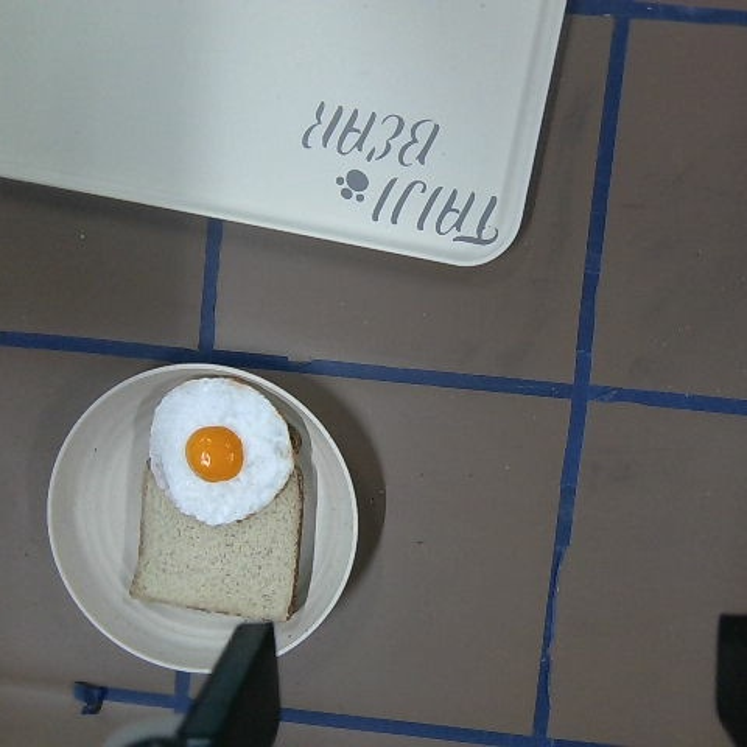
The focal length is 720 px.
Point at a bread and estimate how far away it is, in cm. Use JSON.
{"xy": [234, 568], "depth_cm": 46.6}
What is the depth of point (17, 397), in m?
0.483
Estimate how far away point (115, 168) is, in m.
0.464
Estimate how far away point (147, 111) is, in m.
0.460
